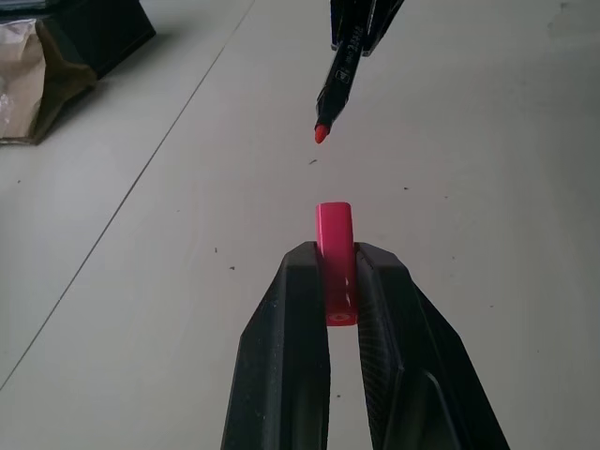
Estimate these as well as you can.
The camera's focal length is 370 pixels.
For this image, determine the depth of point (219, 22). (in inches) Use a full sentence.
The distance between the lens and point (219, 22) is 17.8 in.
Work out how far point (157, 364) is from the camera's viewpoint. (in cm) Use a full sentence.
Looking through the camera, point (157, 364) is about 18.0 cm away.
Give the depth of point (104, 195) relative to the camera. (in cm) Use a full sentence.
Seen from the camera, point (104, 195) lies at a depth of 27.6 cm.
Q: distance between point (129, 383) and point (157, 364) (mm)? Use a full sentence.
The distance separating point (129, 383) and point (157, 364) is roughly 15 mm.
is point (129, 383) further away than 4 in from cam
yes
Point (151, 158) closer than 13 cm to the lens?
no
